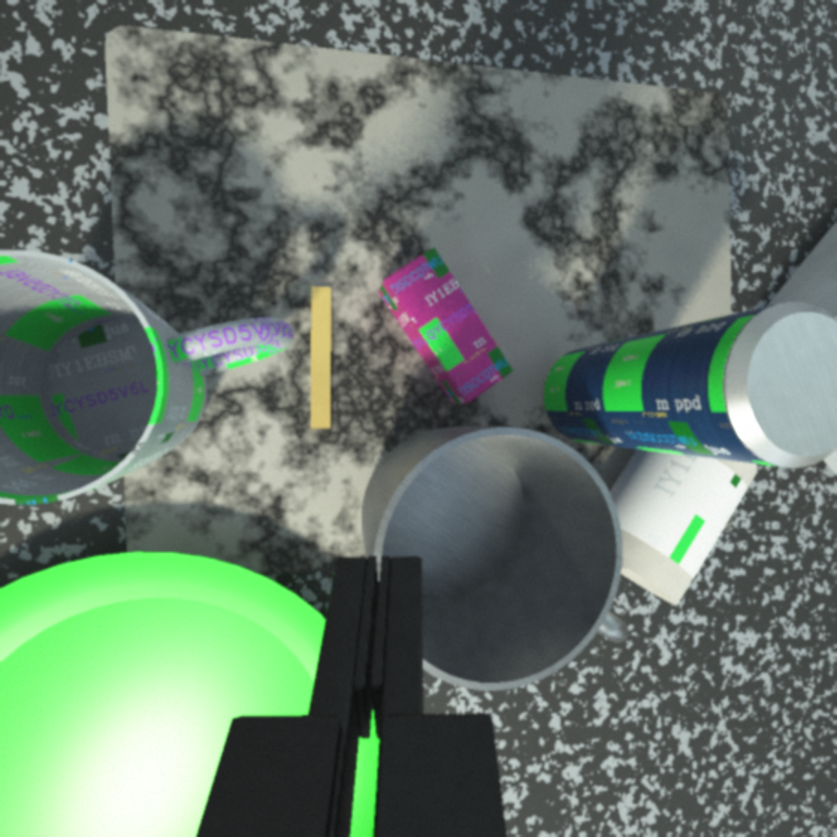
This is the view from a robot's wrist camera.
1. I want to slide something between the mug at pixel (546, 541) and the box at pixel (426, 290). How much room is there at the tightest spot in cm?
1.1
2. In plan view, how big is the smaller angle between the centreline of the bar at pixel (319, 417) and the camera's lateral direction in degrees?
90
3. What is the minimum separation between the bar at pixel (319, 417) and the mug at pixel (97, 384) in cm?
2.7
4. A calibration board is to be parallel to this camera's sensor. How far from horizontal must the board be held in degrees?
12
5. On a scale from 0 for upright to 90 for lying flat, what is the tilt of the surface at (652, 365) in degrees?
0
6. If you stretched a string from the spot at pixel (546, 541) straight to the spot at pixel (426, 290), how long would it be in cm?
13.8
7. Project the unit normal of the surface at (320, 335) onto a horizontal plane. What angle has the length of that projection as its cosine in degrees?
90
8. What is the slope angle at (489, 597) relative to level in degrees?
86
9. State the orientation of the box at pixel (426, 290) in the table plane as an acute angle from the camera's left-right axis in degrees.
55
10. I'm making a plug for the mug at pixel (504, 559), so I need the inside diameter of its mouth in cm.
9.4
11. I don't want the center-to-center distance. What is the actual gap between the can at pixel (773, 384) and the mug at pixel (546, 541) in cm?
2.6
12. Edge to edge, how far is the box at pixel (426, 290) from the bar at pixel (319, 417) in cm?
2.4
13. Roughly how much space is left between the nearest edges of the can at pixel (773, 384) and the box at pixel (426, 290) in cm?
2.8
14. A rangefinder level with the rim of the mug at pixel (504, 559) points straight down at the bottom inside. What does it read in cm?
8.1
